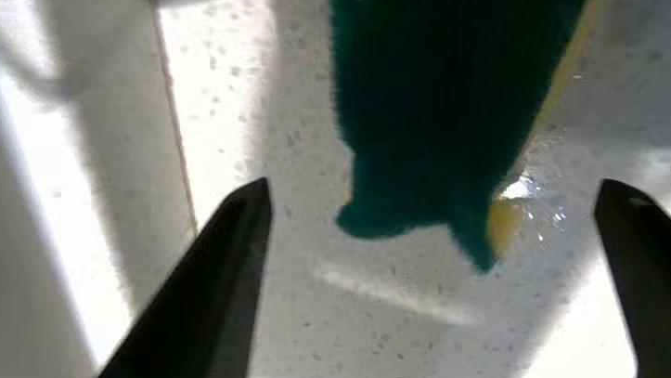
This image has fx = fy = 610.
viewer distance to the surface at x=600, y=357 (mm):
187
distance from camera to the surface at x=573, y=47 (mm):
134
the speckled counter at pixel x=351, y=361 / the surface at x=573, y=47 distance (mm):
137
the surface at x=333, y=299 depth (mm):
203
depth to the speckled counter at pixel x=351, y=361 (mm):
220
depth at the surface at x=362, y=44 (mm):
135
the surface at x=113, y=89 depth estimate (mm):
142
spatial distance the surface at x=117, y=257 to the surface at x=113, y=89 (mm):
42
